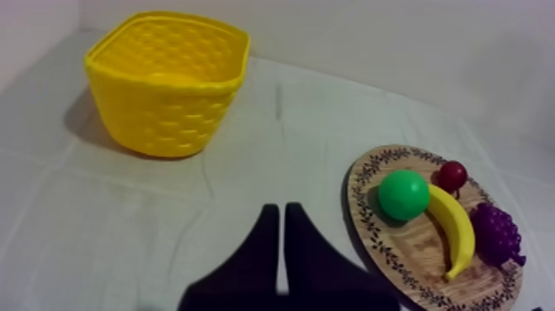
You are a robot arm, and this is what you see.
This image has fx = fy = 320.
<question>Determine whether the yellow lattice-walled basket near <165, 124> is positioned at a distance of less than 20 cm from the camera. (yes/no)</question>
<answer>No.</answer>
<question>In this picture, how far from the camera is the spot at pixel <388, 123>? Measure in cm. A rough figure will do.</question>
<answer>61 cm.</answer>
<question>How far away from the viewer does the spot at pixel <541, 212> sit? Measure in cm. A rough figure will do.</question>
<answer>53 cm.</answer>
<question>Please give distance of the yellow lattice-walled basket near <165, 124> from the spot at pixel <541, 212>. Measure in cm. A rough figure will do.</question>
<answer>76 cm.</answer>
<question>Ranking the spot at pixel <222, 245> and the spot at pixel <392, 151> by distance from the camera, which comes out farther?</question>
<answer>The spot at pixel <392, 151>.</answer>
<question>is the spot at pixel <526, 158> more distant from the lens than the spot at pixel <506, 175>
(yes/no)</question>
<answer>Yes.</answer>
